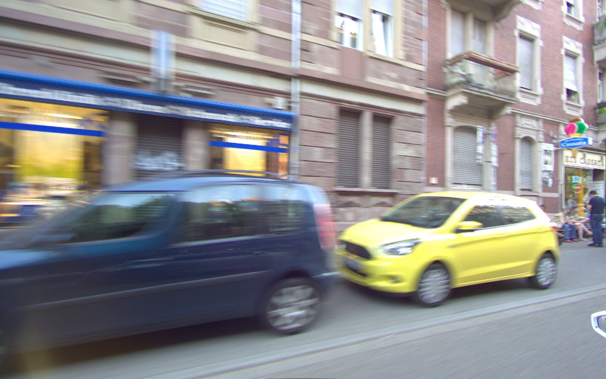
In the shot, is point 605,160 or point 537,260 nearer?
point 537,260

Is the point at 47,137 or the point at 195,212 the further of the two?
the point at 47,137

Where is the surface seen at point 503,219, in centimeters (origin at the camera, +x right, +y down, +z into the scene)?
(362, 49, 566)

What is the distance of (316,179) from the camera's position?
7.58m

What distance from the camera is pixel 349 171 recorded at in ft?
27.2

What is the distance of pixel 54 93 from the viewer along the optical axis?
17.5 feet

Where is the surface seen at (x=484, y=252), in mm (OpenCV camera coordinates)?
(2612, 857, 4543)

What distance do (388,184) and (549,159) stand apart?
8.33 metres

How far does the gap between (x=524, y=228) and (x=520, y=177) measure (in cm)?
824

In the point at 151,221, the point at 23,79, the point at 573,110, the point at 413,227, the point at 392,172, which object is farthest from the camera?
the point at 573,110

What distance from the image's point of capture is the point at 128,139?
6.15m

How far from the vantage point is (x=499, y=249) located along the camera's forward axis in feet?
15.3

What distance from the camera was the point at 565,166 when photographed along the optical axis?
14321 mm

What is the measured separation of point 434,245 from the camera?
416 cm

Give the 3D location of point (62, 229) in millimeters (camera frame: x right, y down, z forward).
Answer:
(-1976, 297, 2522)

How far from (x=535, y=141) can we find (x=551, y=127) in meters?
1.28

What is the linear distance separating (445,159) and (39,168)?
10.2 m

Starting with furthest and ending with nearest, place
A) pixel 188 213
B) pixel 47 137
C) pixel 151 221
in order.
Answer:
pixel 47 137 > pixel 188 213 > pixel 151 221

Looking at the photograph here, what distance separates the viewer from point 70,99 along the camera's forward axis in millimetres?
5425

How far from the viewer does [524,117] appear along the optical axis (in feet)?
38.1

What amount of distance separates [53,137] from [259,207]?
5.33 metres

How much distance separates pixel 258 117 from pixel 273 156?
142 centimetres

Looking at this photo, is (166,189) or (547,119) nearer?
(166,189)
